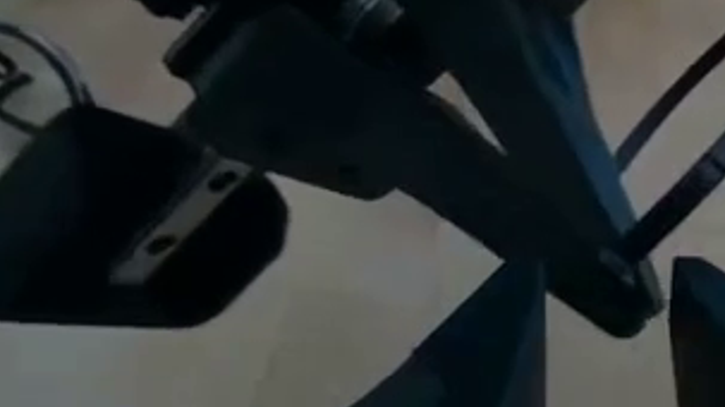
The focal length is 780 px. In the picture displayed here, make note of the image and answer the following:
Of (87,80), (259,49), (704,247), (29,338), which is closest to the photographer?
(259,49)

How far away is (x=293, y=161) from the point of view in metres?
0.147

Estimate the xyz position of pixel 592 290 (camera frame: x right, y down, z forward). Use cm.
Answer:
(4.2, 1.6, 13.9)

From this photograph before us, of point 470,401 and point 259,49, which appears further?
point 259,49

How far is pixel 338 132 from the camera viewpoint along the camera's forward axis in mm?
145

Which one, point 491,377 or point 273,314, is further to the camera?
point 273,314

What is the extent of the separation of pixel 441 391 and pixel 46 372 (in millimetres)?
238

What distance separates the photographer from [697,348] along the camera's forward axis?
3.26 inches

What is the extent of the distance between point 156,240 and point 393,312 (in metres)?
0.121

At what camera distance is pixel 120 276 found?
6.36 inches

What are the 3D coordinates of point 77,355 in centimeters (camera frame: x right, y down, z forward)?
(-9.1, 4.9, 28.0)

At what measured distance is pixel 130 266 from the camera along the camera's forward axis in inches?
6.36

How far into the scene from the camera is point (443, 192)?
145mm

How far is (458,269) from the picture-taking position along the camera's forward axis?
0.276 m

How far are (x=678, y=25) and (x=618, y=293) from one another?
27.5 centimetres

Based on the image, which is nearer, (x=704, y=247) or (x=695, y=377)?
(x=695, y=377)

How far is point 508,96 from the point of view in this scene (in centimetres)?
13.5

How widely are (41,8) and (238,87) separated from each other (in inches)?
16.81

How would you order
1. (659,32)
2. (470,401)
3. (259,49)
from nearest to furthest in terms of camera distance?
(470,401), (259,49), (659,32)

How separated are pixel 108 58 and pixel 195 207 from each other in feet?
1.020

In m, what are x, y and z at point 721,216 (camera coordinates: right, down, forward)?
(0.130, 0.005, 0.264)

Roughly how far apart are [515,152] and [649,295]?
0.036 metres

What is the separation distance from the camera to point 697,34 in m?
0.357
